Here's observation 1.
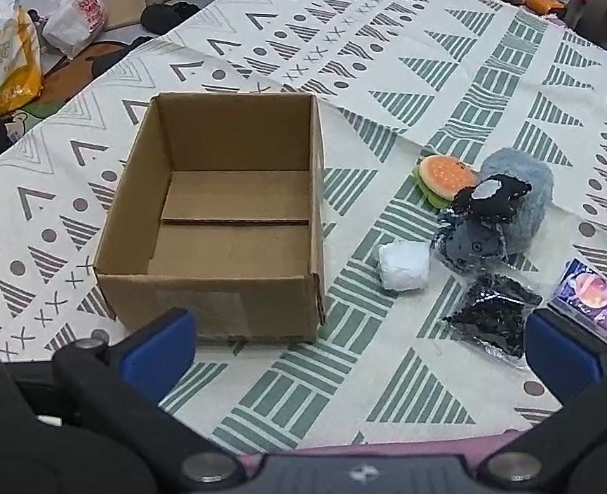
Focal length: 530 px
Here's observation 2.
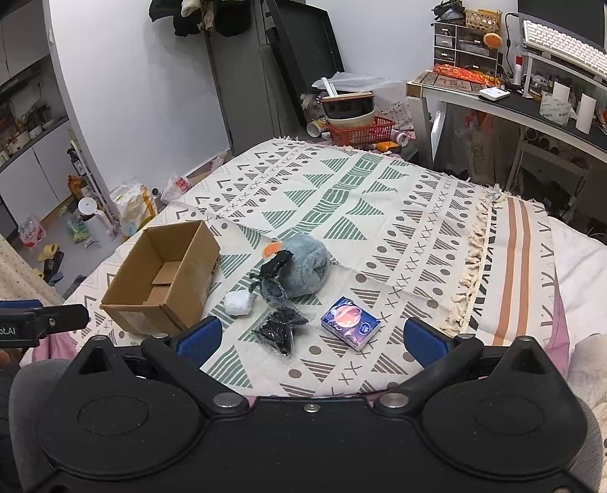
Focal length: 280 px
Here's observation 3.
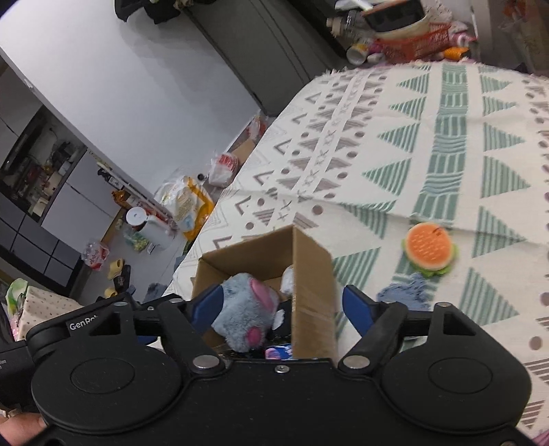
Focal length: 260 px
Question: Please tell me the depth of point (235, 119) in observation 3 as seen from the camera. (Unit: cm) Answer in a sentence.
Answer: Relative to the camera, point (235, 119) in observation 3 sits at a depth of 147.2 cm.

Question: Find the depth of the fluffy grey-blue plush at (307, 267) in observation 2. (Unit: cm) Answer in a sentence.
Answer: Seen from the camera, the fluffy grey-blue plush at (307, 267) in observation 2 lies at a depth of 39.5 cm.

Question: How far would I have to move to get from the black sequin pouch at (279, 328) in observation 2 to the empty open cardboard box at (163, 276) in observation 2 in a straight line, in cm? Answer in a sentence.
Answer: The distance separating the black sequin pouch at (279, 328) in observation 2 and the empty open cardboard box at (163, 276) in observation 2 is roughly 30.0 cm.

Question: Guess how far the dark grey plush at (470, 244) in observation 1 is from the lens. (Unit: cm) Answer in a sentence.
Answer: The dark grey plush at (470, 244) in observation 1 appears at a camera distance of 40.5 cm.

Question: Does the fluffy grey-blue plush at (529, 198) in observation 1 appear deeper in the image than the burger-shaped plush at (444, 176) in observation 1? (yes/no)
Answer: No

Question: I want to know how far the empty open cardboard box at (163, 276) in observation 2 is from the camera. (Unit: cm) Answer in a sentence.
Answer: Looking through the camera, the empty open cardboard box at (163, 276) in observation 2 is about 51.4 cm away.

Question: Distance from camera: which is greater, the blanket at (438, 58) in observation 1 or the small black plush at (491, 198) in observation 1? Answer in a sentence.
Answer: Checking the blanket at (438, 58) in observation 1 against the small black plush at (491, 198) in observation 1, the farther from the camera turns out to be the blanket.

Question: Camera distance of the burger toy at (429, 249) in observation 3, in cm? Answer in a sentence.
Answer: The z-distance from the camera to the burger toy at (429, 249) in observation 3 is 22.2 cm.

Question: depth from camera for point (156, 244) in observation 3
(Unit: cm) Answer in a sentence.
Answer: From where the picture was taken, point (156, 244) in observation 3 is about 136.6 cm away.

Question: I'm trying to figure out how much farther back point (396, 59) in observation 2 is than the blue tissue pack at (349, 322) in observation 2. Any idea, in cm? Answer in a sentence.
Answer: From the camera, point (396, 59) in observation 2 is more distant than the blue tissue pack at (349, 322) in observation 2 by 51.1 cm.

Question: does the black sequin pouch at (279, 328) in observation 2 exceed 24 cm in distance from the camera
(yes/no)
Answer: Yes

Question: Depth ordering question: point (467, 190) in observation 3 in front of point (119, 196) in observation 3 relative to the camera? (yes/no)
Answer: Yes

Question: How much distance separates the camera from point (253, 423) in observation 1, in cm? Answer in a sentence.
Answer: From the lens, point (253, 423) in observation 1 is about 34.9 cm away.

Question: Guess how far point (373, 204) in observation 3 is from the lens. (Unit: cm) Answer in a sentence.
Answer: Measured from the camera, point (373, 204) in observation 3 is 31.3 cm away.

